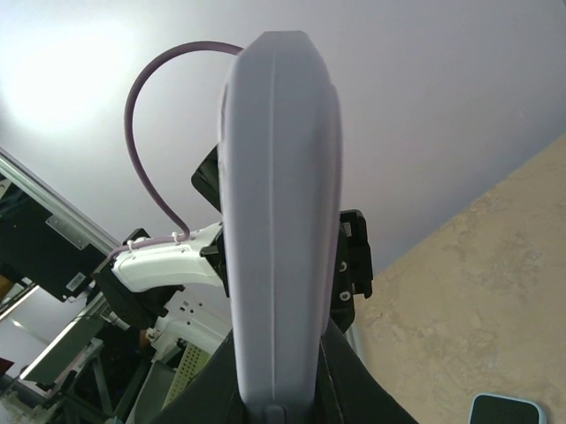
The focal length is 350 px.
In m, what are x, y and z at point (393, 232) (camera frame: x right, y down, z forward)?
(0.253, 0.052, 0.791)

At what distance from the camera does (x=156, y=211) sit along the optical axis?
80.5 centimetres

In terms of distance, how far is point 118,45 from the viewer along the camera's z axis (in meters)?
0.67

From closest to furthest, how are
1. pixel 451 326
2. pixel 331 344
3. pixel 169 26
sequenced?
pixel 331 344, pixel 451 326, pixel 169 26

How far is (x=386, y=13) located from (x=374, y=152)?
25.8cm

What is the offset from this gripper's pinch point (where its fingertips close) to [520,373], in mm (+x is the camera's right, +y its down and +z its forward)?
(286, 164, 318)

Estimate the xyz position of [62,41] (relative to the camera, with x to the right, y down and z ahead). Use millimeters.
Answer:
(-433, -332, 671)

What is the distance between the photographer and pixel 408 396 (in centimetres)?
50.3

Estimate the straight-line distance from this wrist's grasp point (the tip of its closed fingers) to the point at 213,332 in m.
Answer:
0.47

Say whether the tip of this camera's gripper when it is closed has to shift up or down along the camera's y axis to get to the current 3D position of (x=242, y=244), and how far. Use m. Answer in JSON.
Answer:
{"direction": "up", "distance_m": 0.028}

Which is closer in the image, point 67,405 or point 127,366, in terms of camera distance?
point 67,405

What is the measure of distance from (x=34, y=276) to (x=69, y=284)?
0.251ft

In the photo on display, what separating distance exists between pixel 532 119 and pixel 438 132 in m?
0.18

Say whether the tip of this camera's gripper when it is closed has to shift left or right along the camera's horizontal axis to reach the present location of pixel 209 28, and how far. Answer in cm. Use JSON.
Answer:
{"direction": "left", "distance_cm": 14.1}

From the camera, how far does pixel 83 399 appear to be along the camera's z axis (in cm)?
301.7

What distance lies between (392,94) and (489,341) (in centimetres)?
46.4

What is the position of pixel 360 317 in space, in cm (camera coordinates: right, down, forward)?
(16.0, 22.3, 71.7)

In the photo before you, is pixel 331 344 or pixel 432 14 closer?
pixel 331 344

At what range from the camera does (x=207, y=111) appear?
2.328ft

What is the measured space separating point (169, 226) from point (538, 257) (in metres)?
0.72

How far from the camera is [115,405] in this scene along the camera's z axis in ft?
10.27

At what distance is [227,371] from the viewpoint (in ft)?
0.22

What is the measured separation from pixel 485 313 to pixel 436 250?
0.20 metres

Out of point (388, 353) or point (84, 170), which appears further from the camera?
point (84, 170)

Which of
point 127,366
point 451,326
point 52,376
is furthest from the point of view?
point 127,366

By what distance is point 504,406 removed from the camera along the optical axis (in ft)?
1.28

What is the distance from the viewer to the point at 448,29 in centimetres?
63.4
